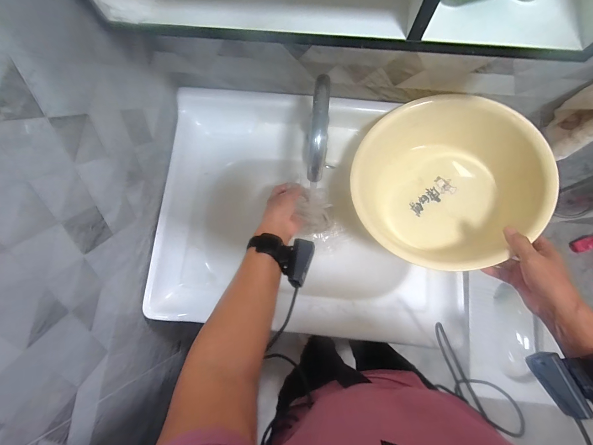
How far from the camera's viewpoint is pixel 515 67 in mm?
459

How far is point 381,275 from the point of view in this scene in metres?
0.668

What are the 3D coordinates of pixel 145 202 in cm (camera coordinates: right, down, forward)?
(-28.4, -3.7, 52.0)

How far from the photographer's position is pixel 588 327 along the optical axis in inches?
13.32

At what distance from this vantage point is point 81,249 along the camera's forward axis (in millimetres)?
381

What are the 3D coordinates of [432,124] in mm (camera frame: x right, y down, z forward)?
(268, -194, 547)

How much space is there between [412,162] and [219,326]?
1.617 feet

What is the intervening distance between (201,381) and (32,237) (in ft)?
0.829

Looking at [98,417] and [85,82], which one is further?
[98,417]

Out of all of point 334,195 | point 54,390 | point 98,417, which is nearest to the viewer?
point 54,390

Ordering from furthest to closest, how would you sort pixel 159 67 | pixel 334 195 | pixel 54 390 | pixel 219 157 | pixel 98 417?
1. pixel 334 195
2. pixel 219 157
3. pixel 159 67
4. pixel 98 417
5. pixel 54 390

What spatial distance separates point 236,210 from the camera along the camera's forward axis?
2.073 ft

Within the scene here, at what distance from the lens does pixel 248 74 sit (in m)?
0.533

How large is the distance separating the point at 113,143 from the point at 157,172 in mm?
127

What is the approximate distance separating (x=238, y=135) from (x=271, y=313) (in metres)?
0.414

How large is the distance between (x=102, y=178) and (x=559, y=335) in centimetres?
66.7

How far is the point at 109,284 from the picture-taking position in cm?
44.2

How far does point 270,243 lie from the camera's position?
16.45 inches

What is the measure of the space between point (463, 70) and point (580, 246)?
133.0cm

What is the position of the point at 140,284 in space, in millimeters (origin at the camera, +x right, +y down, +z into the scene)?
(-294, 118, 524)

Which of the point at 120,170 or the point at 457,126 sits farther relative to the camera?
the point at 457,126

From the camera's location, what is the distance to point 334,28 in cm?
31.2
